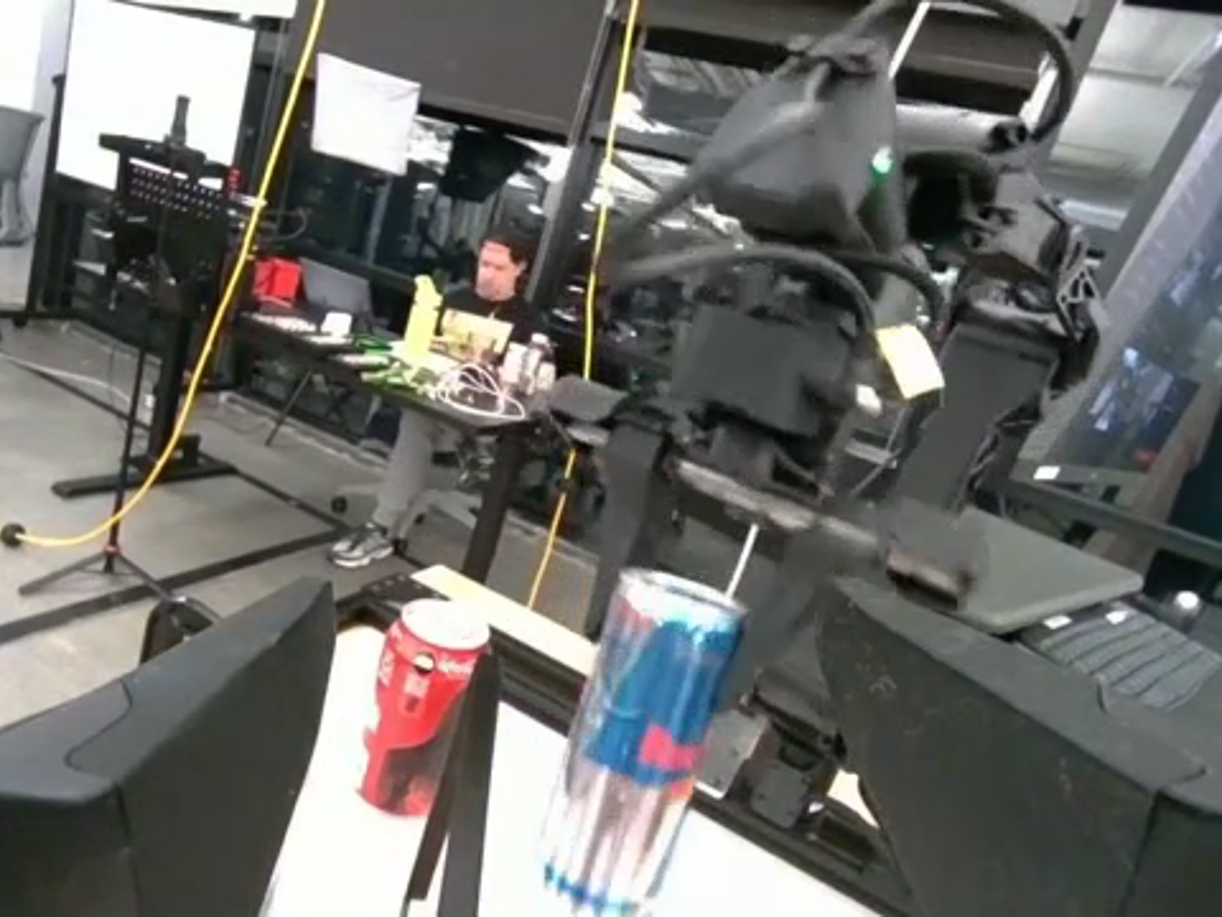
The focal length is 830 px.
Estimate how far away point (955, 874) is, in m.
0.08
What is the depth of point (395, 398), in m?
2.04
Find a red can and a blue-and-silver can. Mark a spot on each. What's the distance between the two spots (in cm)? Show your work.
Red can: at (434, 645), depth ~ 47.1 cm
Blue-and-silver can: at (668, 648), depth ~ 30.3 cm
Offset in the image plane ~ 10.5 cm
Depth offset = 47.1 - 30.3 = 16.8 cm
Straight-line distance = sqrt(offset in the image plane**2 + depth offset**2) = sqrt(10.5**2 + 16.8**2) = 19.8 cm
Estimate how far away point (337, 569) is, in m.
2.90
